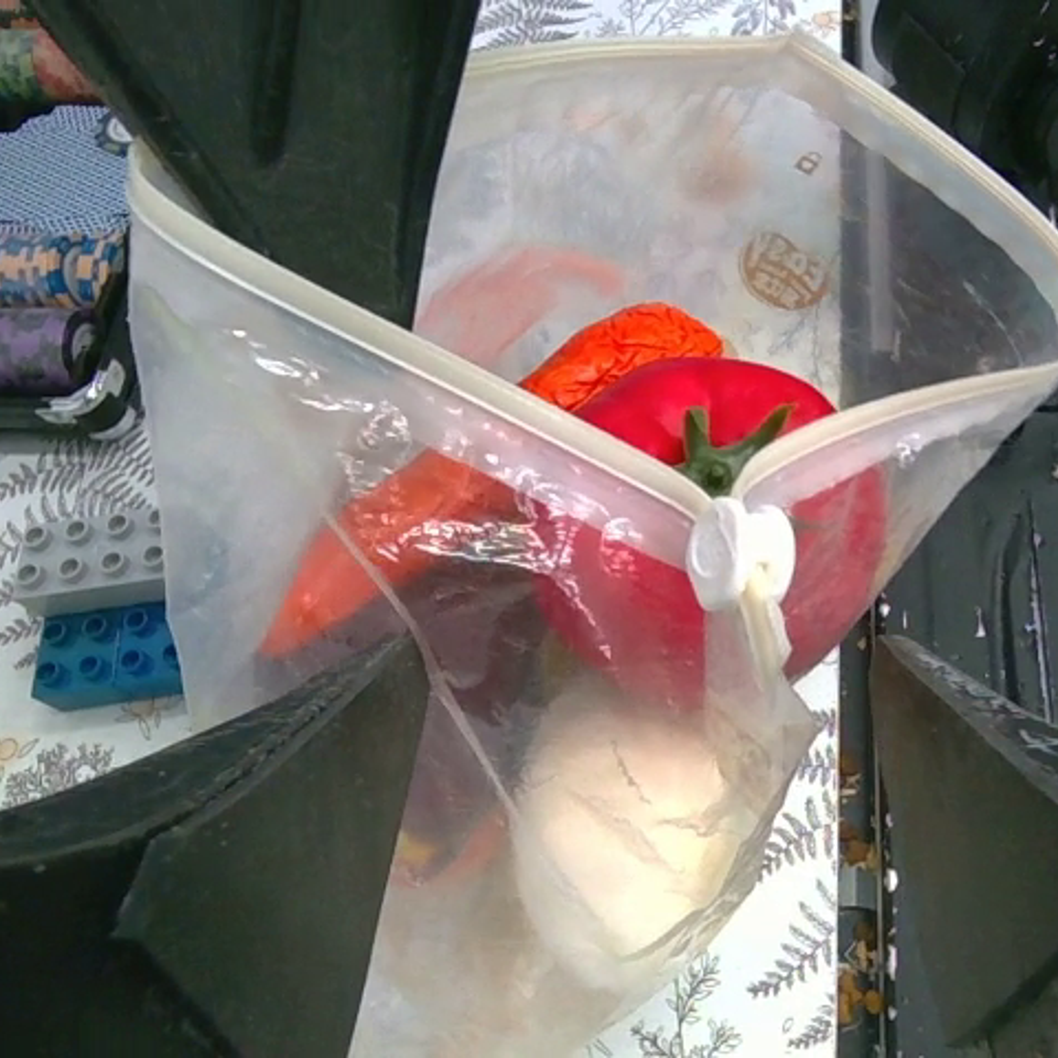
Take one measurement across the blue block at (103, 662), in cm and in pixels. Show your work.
True size: about 3.6 cm
Endpoints: (95, 612), (110, 703)
Apparent size = sqrt((110 - 95)^2 + (703 - 612)^2) = 92 px
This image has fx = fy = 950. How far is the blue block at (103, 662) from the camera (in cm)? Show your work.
Depth = focal length * true size / apparent size = 950 * 3.6 / 92 = 37.2 cm
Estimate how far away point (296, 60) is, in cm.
12.4
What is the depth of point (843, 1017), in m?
0.307
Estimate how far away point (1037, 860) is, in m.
0.085
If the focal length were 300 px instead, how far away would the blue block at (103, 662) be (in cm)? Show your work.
Depth = focal length * true size / apparent size = 300 * 3.6 / 92 = 11.7 cm
